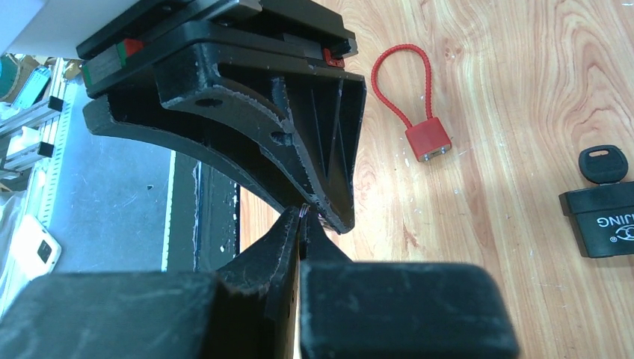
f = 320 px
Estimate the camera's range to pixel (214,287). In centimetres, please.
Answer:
3.8 cm
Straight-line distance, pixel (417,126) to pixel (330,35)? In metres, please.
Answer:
0.193 m
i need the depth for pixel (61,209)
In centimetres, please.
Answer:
60.8 cm
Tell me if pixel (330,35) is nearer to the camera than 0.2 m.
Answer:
Yes
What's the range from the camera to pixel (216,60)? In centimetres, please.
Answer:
8.3 cm
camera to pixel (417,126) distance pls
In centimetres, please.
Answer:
30.4 cm
